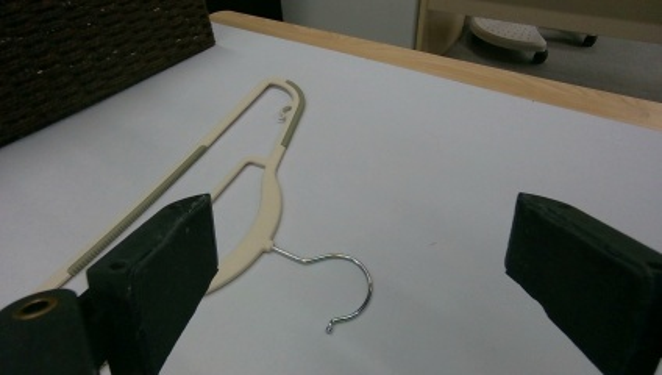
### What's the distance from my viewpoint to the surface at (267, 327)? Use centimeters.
about 20 centimeters

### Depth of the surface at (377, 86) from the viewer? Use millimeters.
about 385 millimeters

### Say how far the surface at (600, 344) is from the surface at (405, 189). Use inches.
about 8 inches

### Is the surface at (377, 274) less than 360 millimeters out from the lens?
yes

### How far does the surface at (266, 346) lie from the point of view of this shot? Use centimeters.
about 19 centimeters

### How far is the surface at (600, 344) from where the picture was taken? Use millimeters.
about 68 millimeters

